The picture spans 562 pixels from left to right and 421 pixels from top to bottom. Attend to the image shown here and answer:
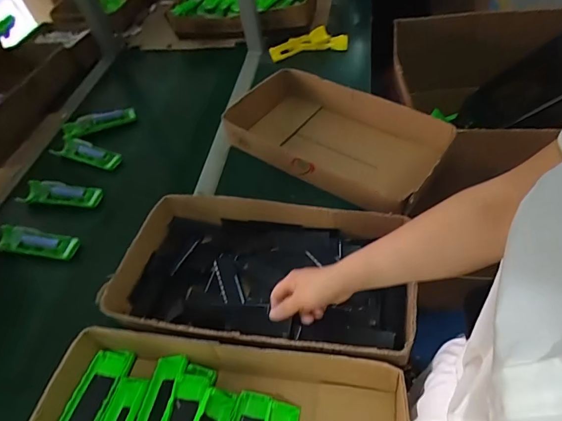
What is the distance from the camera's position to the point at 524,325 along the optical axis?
218 millimetres

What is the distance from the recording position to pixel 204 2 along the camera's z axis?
1.345 m

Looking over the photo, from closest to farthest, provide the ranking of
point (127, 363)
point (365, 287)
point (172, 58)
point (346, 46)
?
point (365, 287) → point (127, 363) → point (346, 46) → point (172, 58)

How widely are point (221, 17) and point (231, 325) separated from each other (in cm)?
108.2

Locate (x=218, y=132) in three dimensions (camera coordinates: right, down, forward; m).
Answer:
(-0.126, -0.161, 0.833)

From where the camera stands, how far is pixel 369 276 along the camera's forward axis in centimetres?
47.1

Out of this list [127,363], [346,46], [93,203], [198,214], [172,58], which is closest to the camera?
[127,363]

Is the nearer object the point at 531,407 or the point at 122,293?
the point at 531,407

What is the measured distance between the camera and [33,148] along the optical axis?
110.2cm

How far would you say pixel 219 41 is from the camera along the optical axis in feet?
4.359

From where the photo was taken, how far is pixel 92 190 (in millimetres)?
854

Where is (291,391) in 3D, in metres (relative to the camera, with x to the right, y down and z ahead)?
(0.015, 0.237, 0.521)

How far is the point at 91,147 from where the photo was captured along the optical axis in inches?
37.73

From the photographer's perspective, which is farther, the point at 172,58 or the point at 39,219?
the point at 172,58

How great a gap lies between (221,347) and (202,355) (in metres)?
0.044

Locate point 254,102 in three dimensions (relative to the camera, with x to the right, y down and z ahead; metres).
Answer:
(-0.059, -0.248, 0.919)

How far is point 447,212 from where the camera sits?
0.391 metres

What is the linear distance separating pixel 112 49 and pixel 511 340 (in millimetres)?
1367

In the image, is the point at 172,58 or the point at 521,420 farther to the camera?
the point at 172,58

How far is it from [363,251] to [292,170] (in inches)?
13.64

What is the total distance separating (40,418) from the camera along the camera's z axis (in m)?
0.494

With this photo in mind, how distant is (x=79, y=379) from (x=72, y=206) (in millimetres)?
421

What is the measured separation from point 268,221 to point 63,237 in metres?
0.393
